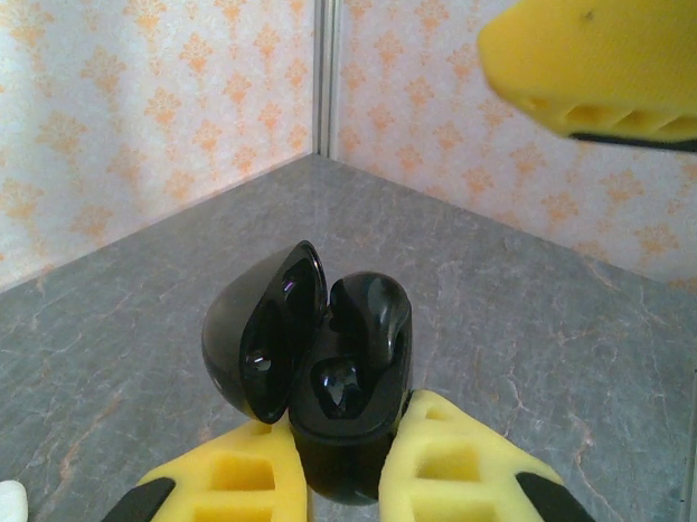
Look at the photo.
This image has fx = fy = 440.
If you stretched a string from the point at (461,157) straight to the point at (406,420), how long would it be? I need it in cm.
Roughly 76.1 centimeters.
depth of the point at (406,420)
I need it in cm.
7.8 centimeters or so.
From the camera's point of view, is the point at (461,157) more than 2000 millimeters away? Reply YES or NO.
NO
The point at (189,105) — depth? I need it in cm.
Roughly 65.9 centimeters.
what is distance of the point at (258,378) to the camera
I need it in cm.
Estimated at 7.5 centimeters.
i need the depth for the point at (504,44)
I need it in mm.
About 96 millimeters.
